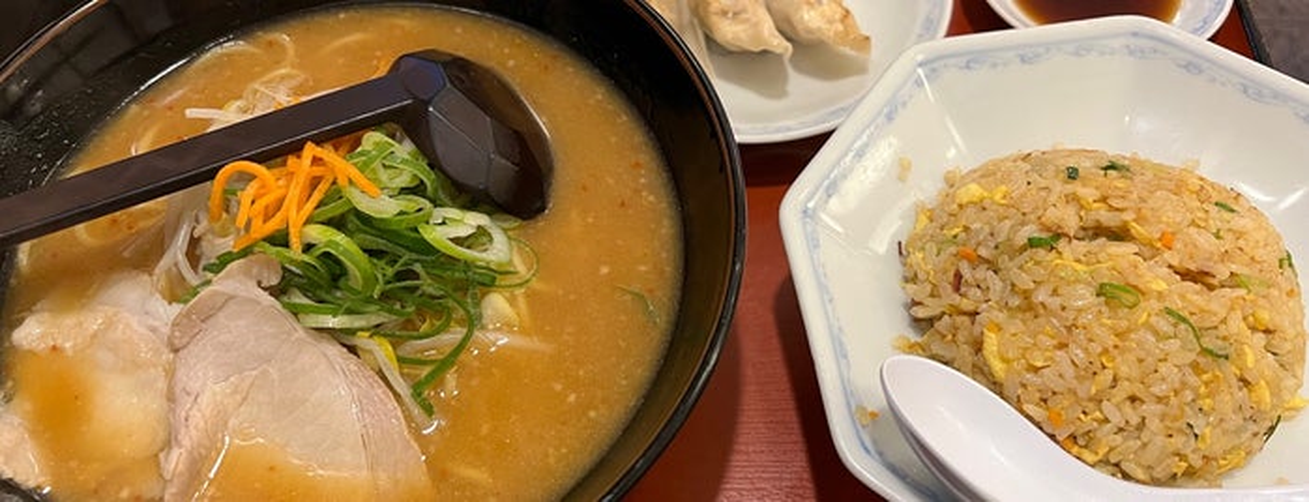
Estimate depth: the shredded carrot at <287, 190>. Reply in plain English.
Answer:
Its depth is about 37.1 cm.
Work out how long the sliced green onion at <396, 268> is. Reply in plain English.
Answer:
Looks like 8.4 cm.
Let me know the depth of the sliced green onion at <396, 268>. Reply in plain English.
Answer:
Approximately 37.9 cm.
